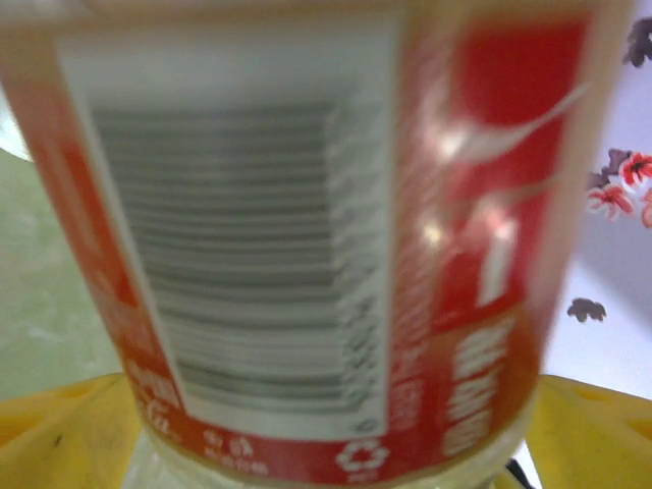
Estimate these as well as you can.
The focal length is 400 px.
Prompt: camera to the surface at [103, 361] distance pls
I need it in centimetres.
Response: Around 24.1 cm

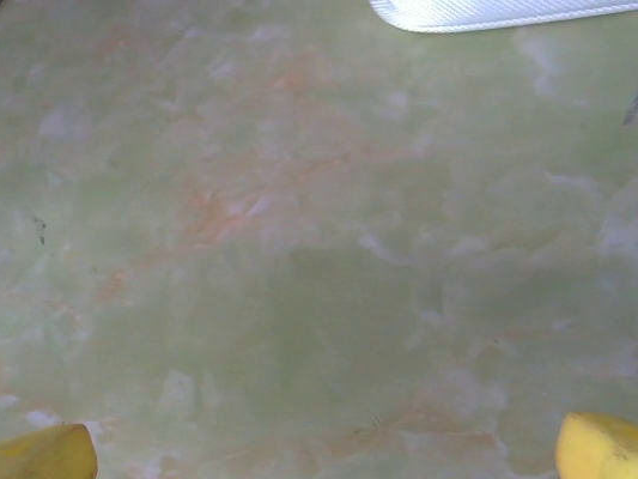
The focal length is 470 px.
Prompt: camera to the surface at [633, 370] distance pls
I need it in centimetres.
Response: Around 13.3 cm

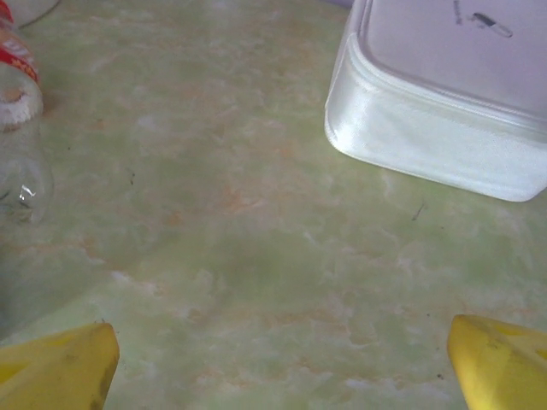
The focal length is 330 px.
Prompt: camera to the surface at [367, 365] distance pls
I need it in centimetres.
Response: Around 22.5 cm

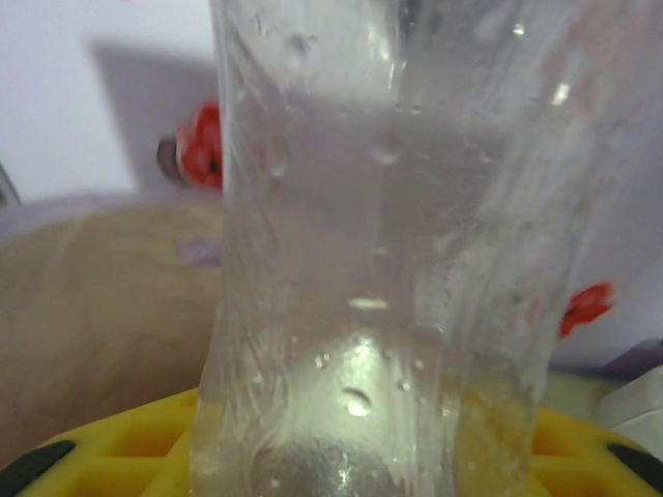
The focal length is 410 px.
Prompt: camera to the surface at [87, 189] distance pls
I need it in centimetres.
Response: Around 37.1 cm

